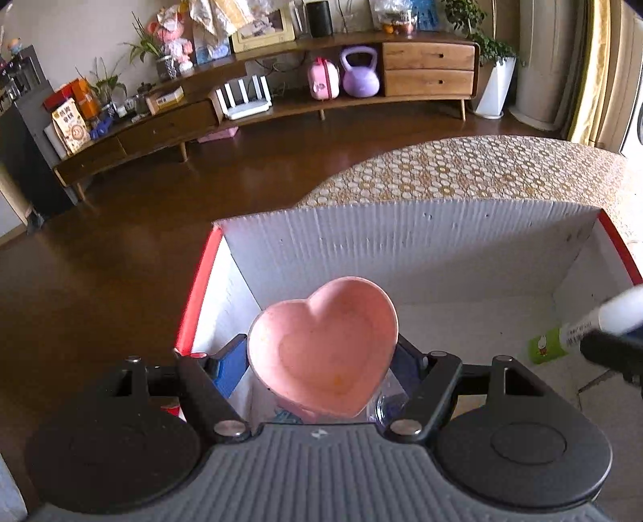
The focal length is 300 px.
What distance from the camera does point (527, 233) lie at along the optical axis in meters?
0.17

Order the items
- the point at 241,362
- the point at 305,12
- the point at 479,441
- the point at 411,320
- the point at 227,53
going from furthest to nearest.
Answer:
the point at 227,53, the point at 305,12, the point at 411,320, the point at 241,362, the point at 479,441

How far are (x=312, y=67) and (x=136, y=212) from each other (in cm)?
113.0

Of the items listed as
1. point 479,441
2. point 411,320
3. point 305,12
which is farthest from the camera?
point 305,12

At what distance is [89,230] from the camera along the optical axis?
52.04 inches

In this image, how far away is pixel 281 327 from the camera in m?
0.14

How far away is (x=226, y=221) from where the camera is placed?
0.594 ft

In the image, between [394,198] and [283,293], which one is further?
[394,198]

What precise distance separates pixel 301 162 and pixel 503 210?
1.25m

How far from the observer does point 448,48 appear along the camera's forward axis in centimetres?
106.5

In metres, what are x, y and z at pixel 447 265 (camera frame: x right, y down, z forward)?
(0.094, -0.002, 0.204)

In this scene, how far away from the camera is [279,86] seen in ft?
4.89

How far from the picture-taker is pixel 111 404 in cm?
6.2

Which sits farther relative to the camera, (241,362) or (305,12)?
(305,12)

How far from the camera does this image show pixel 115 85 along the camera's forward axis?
1265mm

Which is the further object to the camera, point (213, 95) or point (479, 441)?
point (213, 95)

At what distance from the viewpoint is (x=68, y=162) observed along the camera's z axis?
4.178 feet

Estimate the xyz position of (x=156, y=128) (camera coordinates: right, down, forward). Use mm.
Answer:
(-838, -721, 1279)

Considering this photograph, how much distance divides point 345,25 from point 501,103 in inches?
38.94

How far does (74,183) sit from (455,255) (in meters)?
2.11

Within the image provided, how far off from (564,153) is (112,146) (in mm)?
1881

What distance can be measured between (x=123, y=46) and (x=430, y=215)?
195.8 centimetres

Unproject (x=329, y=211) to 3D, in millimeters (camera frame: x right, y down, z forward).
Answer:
(7, -33, 177)
